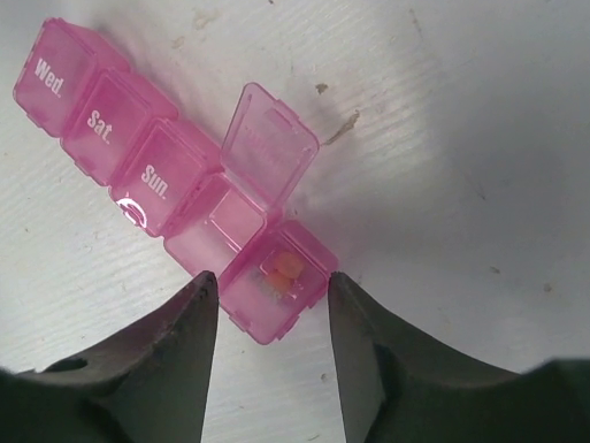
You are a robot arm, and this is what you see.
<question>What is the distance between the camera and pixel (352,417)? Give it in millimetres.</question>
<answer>99 millimetres</answer>
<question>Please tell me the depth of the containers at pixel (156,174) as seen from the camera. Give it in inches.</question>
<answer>6.3 inches</answer>
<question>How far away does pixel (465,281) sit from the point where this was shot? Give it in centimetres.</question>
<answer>15.7 centimetres</answer>
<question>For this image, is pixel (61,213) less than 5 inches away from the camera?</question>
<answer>No</answer>
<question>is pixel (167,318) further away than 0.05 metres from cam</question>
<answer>Yes</answer>
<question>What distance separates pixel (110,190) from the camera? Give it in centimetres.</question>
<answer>17.0 centimetres</answer>
